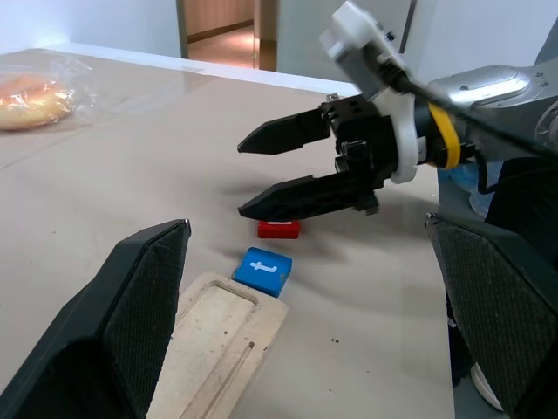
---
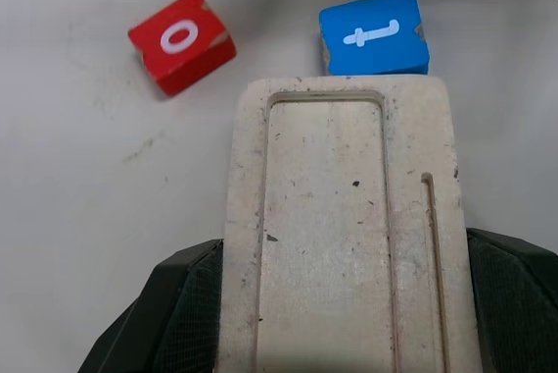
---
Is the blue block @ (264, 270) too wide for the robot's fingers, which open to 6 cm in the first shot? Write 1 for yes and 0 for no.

0

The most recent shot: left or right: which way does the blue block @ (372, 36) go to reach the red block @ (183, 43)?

left

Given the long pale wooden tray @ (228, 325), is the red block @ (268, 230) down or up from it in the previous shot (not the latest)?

up

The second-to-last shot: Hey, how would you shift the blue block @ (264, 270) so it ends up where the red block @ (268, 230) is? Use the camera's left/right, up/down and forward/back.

0.1 cm to the right / 2.3 cm up / 3.0 cm forward

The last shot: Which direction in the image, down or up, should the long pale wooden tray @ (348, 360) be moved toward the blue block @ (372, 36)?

up

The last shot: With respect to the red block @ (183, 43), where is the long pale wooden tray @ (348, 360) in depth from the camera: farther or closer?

closer

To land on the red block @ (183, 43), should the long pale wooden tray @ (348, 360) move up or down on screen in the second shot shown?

up

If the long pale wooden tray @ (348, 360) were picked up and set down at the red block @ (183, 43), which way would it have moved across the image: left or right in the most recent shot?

left

